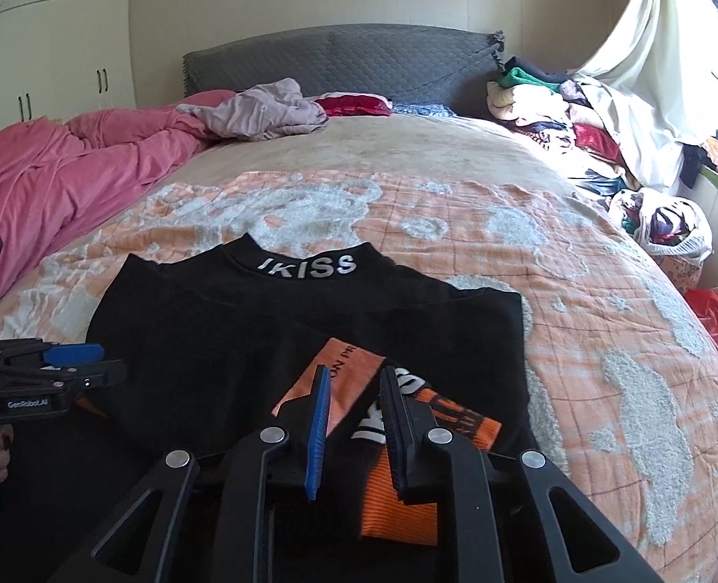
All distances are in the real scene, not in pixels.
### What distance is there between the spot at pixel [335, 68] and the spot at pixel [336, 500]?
207.8 centimetres.

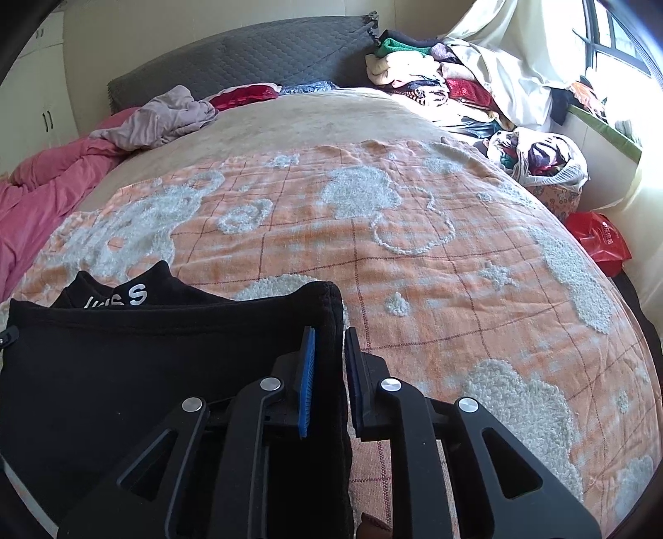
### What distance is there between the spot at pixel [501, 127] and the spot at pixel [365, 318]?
156.2 centimetres.

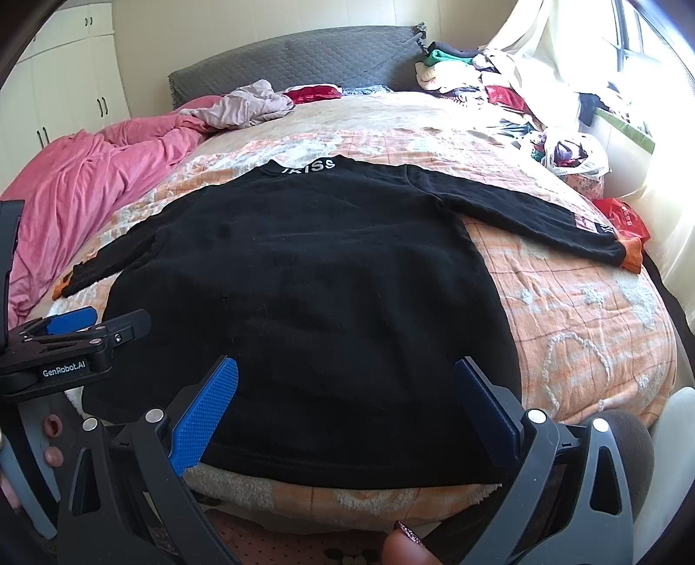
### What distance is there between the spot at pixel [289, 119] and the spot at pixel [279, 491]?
119.2 centimetres.

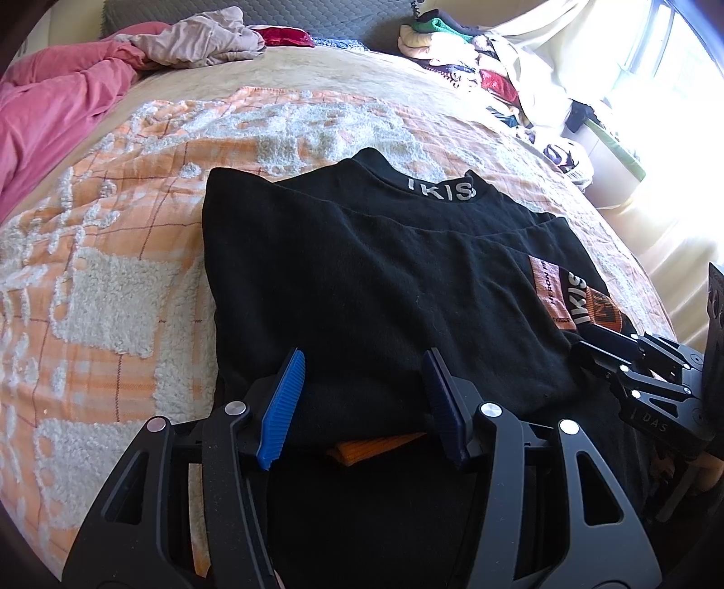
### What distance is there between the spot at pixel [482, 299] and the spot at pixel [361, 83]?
65.0 centimetres.

